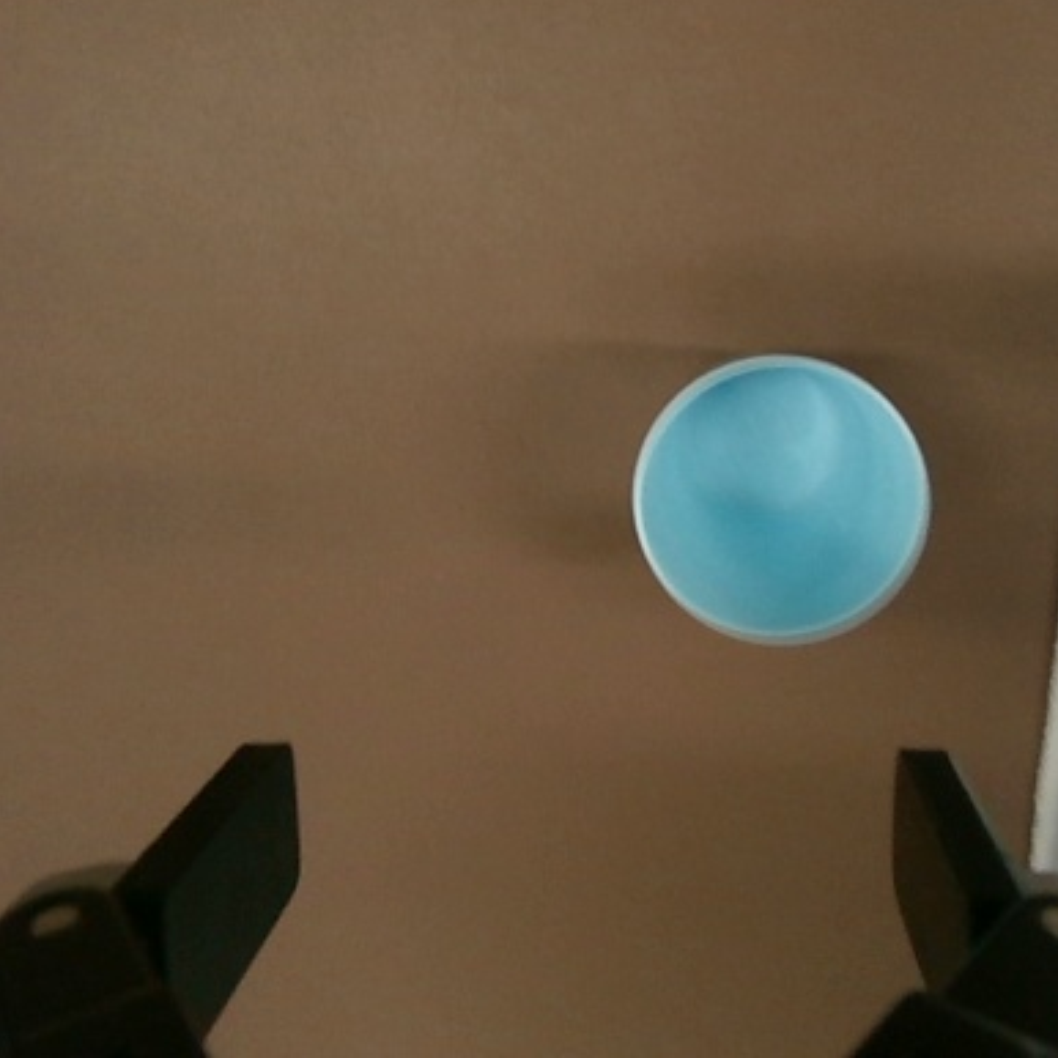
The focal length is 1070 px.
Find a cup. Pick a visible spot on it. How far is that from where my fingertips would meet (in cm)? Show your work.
Where the fingertips would meet: pixel (594, 813), depth: about 16.4 cm
Cup: pixel (779, 500), depth: about 36.0 cm
Forward = object depth - fingertip depth = 36.0 - 16.4 = 19.6 cm
Right of the fingertips: about 5.0 cm
Down from the fingertips: about -3.2 cm
Distance = sqrt(forward^2 + right^2 + down^2) = sqrt(19.6^2 + 5.0^2 + (-3.2)^2) = 20.5 cm
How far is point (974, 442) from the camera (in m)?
0.36
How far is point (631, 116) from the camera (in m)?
0.34
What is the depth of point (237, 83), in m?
0.34
